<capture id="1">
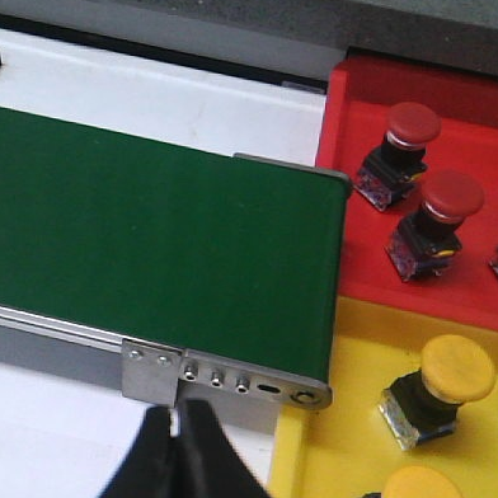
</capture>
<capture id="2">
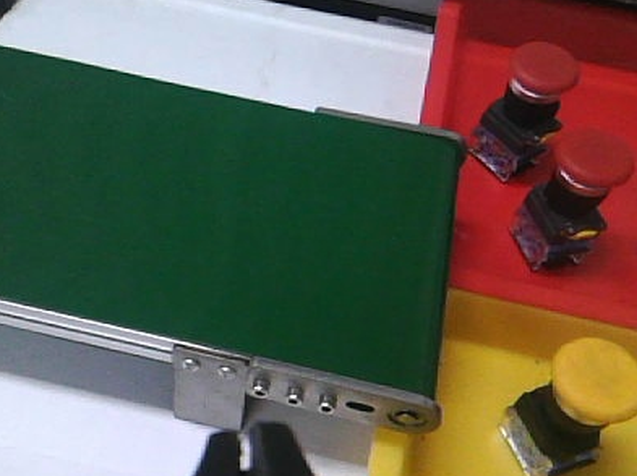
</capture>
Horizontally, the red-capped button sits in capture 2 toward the right.
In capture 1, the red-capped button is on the right.
